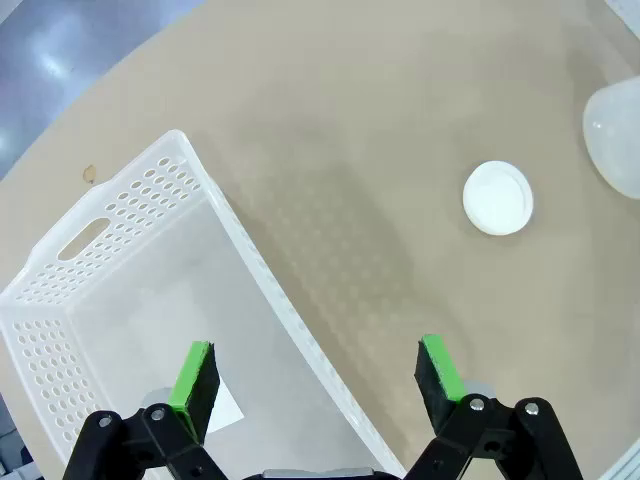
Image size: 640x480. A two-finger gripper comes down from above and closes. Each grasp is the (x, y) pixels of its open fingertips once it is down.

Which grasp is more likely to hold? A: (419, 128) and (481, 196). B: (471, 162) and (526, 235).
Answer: B

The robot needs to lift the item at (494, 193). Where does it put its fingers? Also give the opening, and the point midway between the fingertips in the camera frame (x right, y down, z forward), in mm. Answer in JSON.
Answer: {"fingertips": [[466, 248], [521, 155]], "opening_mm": 90, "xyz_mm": [131, -35, 244]}

